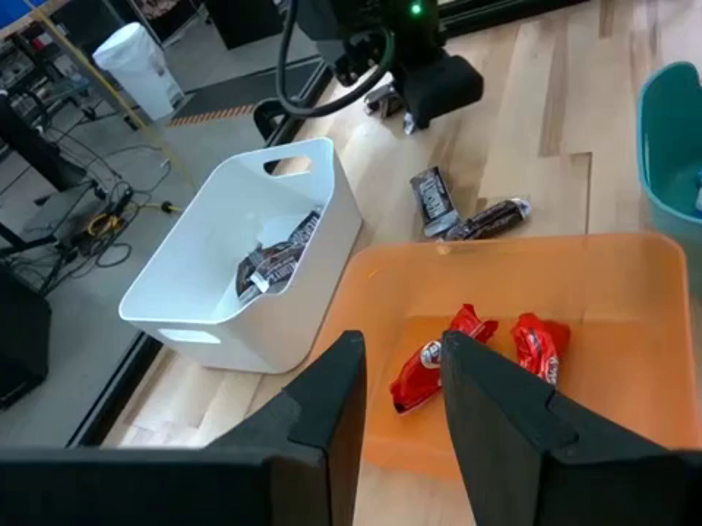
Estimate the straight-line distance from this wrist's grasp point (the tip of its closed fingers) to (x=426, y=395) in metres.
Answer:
0.19

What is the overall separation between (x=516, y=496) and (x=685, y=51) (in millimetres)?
494

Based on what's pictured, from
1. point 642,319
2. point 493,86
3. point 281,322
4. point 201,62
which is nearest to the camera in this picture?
point 642,319

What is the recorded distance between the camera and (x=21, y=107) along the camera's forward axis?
12.431 feet

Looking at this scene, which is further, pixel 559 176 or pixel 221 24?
pixel 221 24

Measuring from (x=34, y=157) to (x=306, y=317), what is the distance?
144.37 inches

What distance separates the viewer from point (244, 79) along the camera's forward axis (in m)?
3.69

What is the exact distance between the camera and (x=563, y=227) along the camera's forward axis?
0.34 m

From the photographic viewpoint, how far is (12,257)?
316.5cm

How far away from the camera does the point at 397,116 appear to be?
1.807 feet

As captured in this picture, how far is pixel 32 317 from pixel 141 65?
7.266ft

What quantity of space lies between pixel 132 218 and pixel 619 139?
9.710ft

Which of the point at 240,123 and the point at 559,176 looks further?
the point at 240,123

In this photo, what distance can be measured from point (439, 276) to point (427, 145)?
0.710 ft

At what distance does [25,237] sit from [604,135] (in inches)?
144.73

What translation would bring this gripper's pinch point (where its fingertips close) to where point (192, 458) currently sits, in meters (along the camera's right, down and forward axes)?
(-0.024, -0.005, -0.073)

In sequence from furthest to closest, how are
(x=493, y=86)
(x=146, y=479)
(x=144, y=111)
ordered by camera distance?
(x=144, y=111) > (x=493, y=86) > (x=146, y=479)

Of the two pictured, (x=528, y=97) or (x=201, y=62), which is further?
(x=201, y=62)

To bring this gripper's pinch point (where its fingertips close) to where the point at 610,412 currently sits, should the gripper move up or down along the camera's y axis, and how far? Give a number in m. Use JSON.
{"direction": "down", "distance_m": 0.059}

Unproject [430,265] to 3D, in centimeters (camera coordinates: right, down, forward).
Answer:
(5.2, 0.2, 30.6)

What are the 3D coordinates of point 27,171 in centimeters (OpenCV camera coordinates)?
(-287.8, -81.1, 424.3)

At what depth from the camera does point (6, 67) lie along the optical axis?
13.966 ft

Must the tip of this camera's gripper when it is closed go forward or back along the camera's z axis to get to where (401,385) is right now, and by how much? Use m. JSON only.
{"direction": "forward", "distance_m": 0.174}

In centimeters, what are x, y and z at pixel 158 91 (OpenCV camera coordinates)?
(-154.2, -137.8, 382.8)

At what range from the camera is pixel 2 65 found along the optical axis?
4.21 m

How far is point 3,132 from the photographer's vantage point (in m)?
3.10

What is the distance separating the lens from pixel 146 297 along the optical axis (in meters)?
0.39
